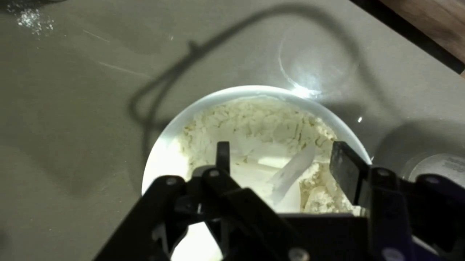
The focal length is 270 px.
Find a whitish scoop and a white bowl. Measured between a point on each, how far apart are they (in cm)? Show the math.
Whitish scoop: at (293, 173), depth: about 18.7 cm
White bowl: at (170, 156), depth: about 19.0 cm
Offset in the image plane: about 8.8 cm
Depth offset = 19.0 - 18.7 = 0.3 cm
Distance = sqrt(offset in the image plane^2 + depth offset^2) = sqrt(8.8^2 + 0.3^2) = 8.8 cm
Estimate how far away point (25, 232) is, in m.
0.30
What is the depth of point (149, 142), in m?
0.27
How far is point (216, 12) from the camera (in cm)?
25.2
